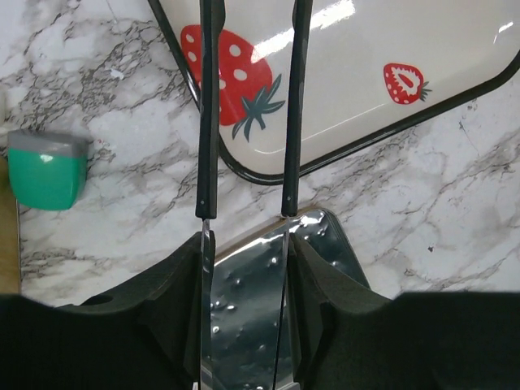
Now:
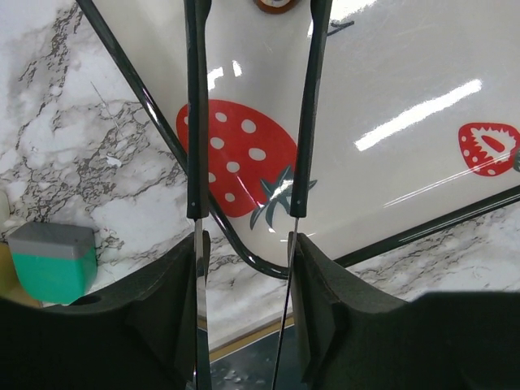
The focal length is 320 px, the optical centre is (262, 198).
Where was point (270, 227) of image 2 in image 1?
[247, 140]
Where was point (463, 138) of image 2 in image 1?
[386, 74]
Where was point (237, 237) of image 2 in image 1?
[222, 142]
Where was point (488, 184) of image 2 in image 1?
[404, 109]
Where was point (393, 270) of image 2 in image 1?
[342, 188]
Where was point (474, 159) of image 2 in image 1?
[395, 92]
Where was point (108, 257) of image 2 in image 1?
[98, 170]
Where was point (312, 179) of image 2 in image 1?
[281, 99]
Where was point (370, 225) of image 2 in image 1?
[325, 141]
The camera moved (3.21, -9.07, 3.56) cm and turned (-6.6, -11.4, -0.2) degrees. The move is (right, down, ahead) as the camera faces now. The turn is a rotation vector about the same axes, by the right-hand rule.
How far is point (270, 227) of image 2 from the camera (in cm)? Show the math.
Same point in image 1: (247, 140)
Lens distortion: small
Without the rotation = (247, 140) rotated by (6.6, 11.4, 0.2) degrees = (312, 100)
Parallax in y = 100 - 227 = -127 px
Pixels from centre = 100 - 198 = -98 px
Depth = (focal length × move down - pixels from centre × move ahead) / parallax = (320 × (-9.07) - (-98) × 3.56) / (-127) = (-2902.4 - (-348.88)) / (-127) = -2553.52 / (-127) = 20.1 cm
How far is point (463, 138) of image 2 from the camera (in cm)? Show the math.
Same point in image 1: (386, 74)
Lens distortion: small
Without the rotation = (386, 74) rotated by (6.6, 11.4, 0.2) degrees = (477, 13)
Parallax in y = 13 - 138 = -125 px
Pixels from centre = 13 - 198 = -185 px
Depth = (focal length × move down - pixels from centre × move ahead) / parallax = (320 × (-9.07) - (-185) × 3.56) / (-125) = (-2902.4 - (-658.6)) / (-125) = -2243.8 / (-125) = 18.0 cm
